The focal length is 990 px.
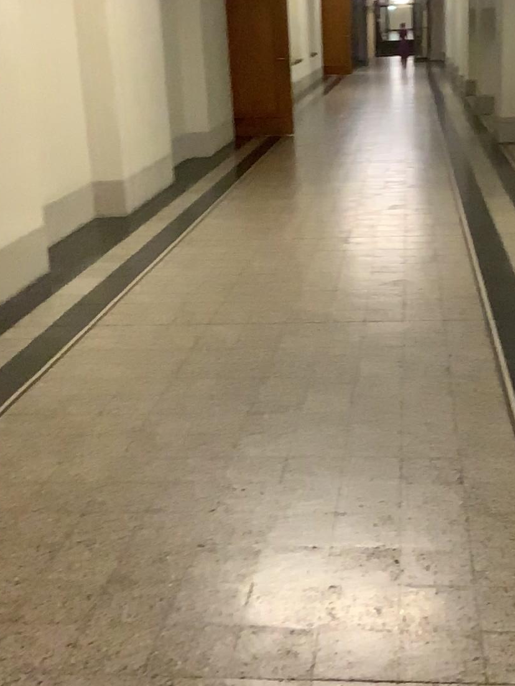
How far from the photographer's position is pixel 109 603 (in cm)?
273

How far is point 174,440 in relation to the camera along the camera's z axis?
12.2 ft

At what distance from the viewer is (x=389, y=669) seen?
2.38 m

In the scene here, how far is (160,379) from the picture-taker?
4.37 metres

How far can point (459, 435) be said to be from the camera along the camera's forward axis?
3.61m

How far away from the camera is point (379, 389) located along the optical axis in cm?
409

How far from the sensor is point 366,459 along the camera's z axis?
3.48 metres

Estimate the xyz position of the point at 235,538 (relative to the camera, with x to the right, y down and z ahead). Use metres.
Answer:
(-0.06, 0.58, 3.01)

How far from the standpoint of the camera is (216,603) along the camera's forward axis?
269 centimetres

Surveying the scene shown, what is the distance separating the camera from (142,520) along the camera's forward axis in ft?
10.4
